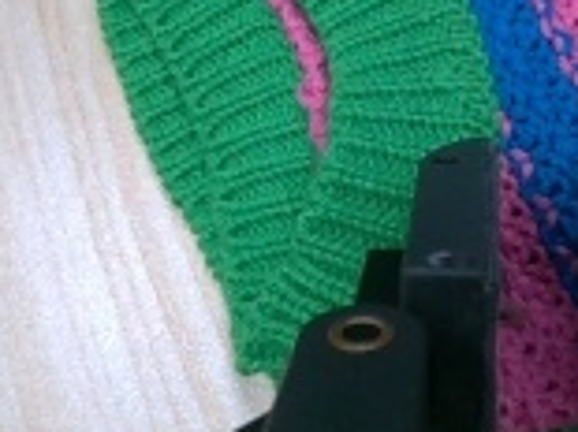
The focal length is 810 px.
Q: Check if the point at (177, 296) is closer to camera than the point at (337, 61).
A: No.
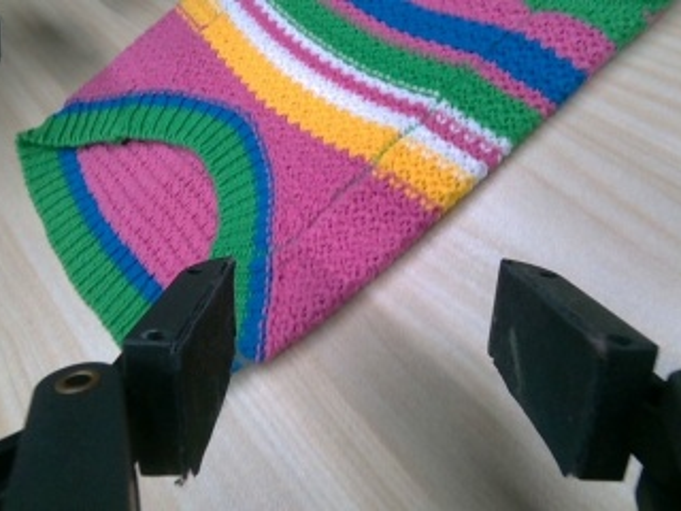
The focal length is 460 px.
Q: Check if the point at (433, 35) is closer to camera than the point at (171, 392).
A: No.
